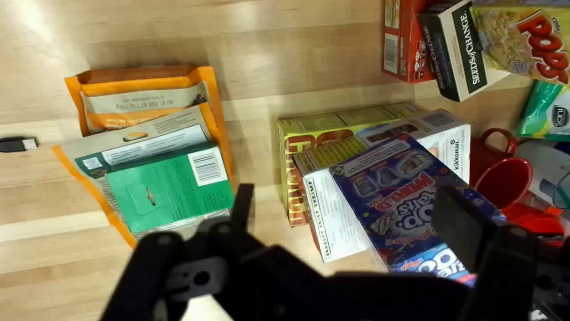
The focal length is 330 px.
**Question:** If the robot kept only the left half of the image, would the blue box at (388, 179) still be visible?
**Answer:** No

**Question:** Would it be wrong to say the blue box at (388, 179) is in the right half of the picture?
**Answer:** No

